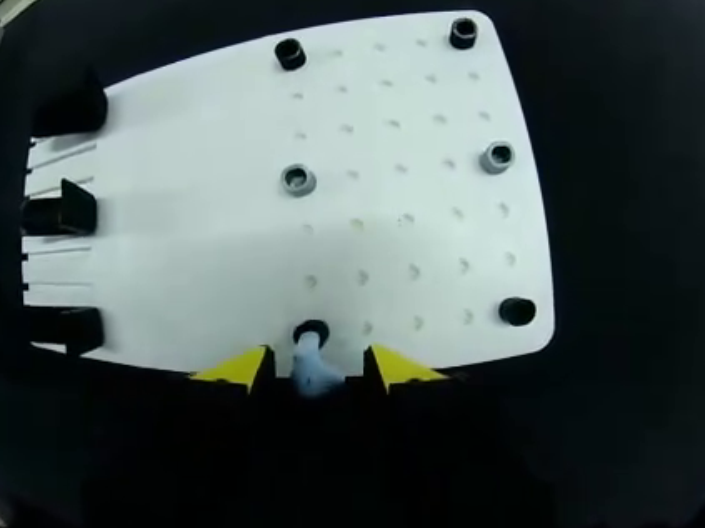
What's the distance to the spot at pixel (497, 104) from the camera position? Roughly is fine.

5 inches

How far off is the spot at pixel (169, 295) from whoever took this picture? Roughly is fine.

6 inches

What depth would a depth sensor at the camera report for the spot at pixel (352, 17)? Roughly is fine.

6 inches

Check which of the spot at pixel (79, 5) and the spot at pixel (370, 147) is farther from the camera.

The spot at pixel (79, 5)

Between the spot at pixel (370, 147) and the spot at pixel (79, 5), what's the distance? Roughly is fine.

11 inches

